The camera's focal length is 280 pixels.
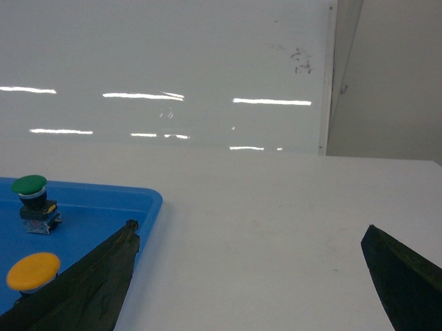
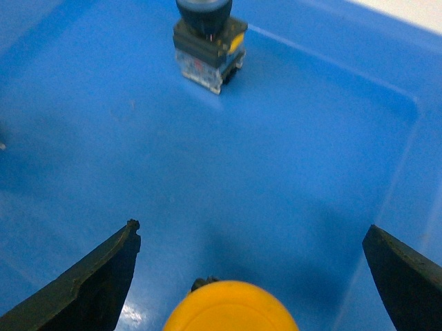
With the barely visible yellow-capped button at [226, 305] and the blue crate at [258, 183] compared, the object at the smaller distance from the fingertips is the barely visible yellow-capped button.
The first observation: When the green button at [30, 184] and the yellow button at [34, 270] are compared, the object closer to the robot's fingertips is the yellow button.
